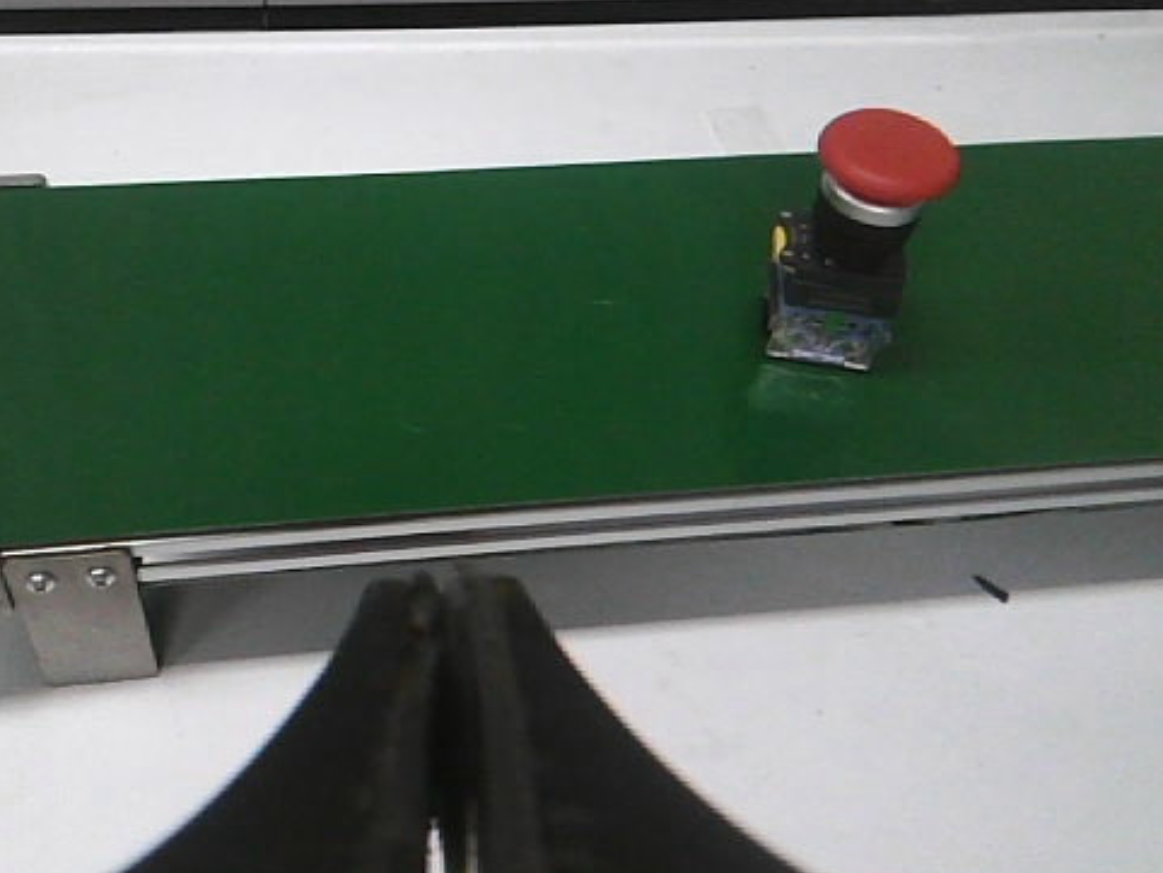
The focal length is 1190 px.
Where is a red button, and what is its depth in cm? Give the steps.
Pixel: (886, 155)
Endpoints: (821, 157), (959, 157)
Size in pixels = 959 − 821 = 138 px
Real size ≈ 3.7 cm
Depth = focal length × real size / size in pixels = 1190 × 3.7 / 138 = 31.9 cm
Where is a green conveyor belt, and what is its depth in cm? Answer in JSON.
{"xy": [13, 367], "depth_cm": 35.8}
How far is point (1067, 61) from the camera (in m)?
0.63
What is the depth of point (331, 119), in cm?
56.3
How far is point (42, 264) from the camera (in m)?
0.39
